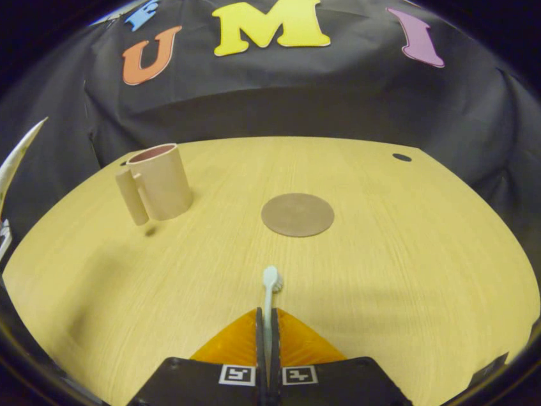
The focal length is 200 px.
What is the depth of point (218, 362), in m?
0.07
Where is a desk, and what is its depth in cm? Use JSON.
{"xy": [402, 256], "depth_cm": 19.5}
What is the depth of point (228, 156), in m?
0.48
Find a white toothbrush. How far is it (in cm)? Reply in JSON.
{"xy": [269, 288], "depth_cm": 16.5}
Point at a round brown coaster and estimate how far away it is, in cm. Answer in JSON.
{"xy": [297, 214], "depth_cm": 27.1}
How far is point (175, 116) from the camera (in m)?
0.57
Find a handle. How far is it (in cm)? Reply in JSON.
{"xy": [132, 197], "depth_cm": 19.7}
